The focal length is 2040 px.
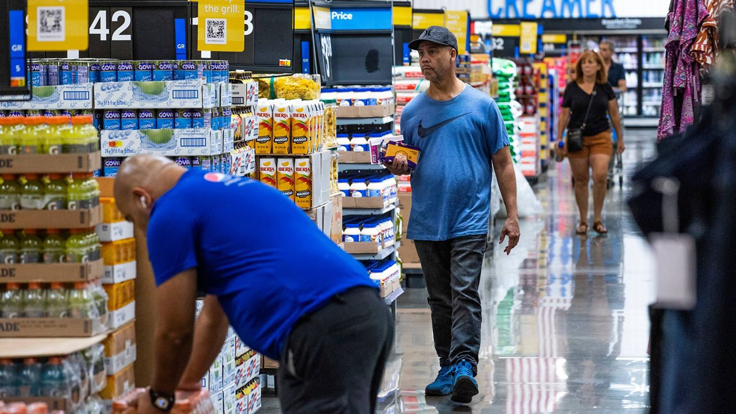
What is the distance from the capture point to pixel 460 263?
433 inches

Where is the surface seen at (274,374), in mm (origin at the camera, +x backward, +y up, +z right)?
(-11609, -952, -533)

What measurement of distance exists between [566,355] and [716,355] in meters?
8.50

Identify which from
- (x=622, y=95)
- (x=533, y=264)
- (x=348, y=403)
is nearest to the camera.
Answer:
(x=348, y=403)

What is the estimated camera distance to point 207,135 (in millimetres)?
9359

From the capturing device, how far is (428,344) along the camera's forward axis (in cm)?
1409

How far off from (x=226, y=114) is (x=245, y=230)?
4113 mm

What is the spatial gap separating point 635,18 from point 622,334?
43.0m

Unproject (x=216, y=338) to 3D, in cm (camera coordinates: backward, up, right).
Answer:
(-624, -40, -46)

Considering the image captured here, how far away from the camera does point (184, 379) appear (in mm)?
6102

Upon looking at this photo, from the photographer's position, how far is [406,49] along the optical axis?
22.5 m

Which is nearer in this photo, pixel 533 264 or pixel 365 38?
pixel 365 38

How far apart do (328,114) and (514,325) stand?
8.86 feet

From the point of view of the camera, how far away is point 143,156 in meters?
6.12

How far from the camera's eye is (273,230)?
5801mm

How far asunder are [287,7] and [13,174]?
6.53 meters

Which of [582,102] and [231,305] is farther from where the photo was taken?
[582,102]

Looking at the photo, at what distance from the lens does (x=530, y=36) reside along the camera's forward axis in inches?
1576

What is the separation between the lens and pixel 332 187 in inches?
526

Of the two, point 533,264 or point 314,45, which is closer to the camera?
point 314,45

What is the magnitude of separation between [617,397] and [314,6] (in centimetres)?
555

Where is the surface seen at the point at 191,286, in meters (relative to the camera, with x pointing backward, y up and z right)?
(-5.70, -0.22, -0.49)

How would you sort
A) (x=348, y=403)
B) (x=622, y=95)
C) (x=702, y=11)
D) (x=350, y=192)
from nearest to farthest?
(x=348, y=403), (x=702, y=11), (x=350, y=192), (x=622, y=95)
